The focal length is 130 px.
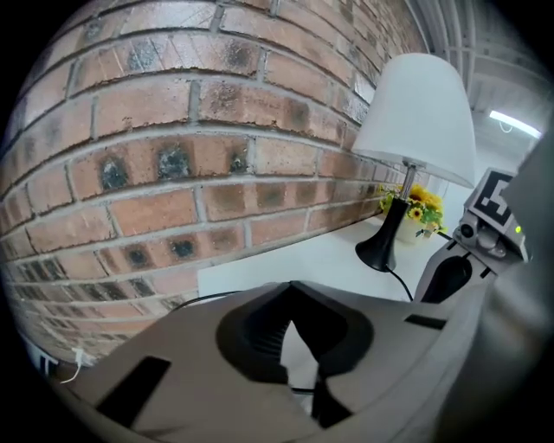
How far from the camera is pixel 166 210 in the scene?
12.4cm

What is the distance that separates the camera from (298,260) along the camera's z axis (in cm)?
22.6

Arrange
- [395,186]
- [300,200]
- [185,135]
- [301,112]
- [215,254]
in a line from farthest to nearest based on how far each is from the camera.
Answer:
[395,186] → [300,200] → [215,254] → [301,112] → [185,135]

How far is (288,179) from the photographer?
19.8cm

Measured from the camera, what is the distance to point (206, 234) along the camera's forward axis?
165 millimetres

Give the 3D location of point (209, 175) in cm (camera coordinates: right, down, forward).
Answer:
(-9.0, -4.9, 13.7)

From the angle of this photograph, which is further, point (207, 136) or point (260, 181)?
point (260, 181)

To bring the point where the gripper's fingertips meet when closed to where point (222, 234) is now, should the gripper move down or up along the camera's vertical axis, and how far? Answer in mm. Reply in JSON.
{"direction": "up", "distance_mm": 27}

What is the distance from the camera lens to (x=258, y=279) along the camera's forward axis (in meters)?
0.179

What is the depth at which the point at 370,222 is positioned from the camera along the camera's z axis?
40.7 centimetres

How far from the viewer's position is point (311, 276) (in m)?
0.195

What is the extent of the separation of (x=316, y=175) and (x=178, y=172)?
20.5 cm

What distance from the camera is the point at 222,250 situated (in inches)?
7.45

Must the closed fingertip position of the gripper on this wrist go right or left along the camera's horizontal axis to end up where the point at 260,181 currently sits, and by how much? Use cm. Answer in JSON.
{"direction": "left", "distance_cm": 4.3}

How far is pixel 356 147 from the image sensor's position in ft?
0.540

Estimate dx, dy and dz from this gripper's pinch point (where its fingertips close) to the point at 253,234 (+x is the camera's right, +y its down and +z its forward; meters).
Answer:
(-0.062, -0.024, 0.099)

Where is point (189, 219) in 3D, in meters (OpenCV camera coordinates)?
(-0.124, 0.003, 0.144)

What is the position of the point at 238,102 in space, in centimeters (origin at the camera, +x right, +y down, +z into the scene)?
(-5.4, -12.9, 11.4)

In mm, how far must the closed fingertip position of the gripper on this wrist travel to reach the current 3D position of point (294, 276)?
92

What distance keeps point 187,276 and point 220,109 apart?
0.787 feet

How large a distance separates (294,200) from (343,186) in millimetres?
134

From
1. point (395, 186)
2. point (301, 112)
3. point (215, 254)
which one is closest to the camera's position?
point (301, 112)

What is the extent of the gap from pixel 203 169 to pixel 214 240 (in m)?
0.100

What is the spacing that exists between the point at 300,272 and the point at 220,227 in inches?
5.60

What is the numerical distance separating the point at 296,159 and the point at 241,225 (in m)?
0.130

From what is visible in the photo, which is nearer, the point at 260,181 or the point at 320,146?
the point at 260,181

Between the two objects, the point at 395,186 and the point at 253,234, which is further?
the point at 395,186
